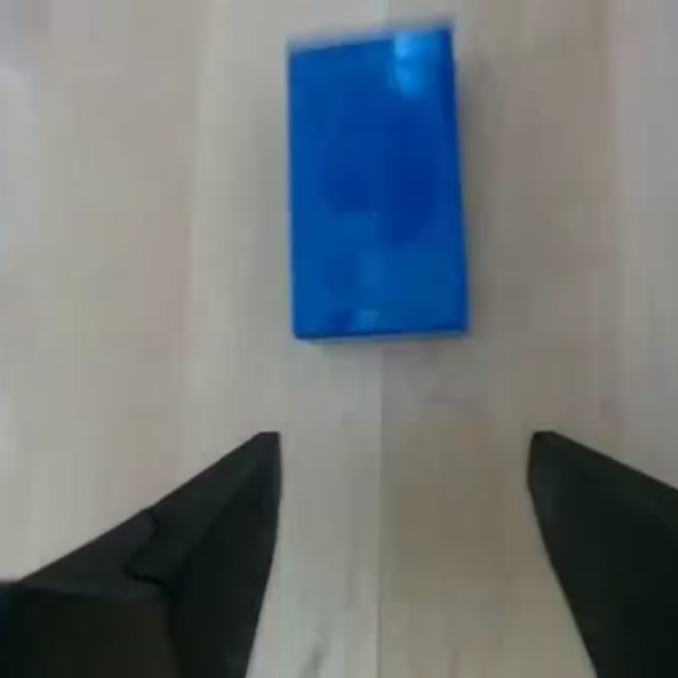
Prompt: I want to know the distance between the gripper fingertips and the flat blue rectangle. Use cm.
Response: 4.9 centimetres.

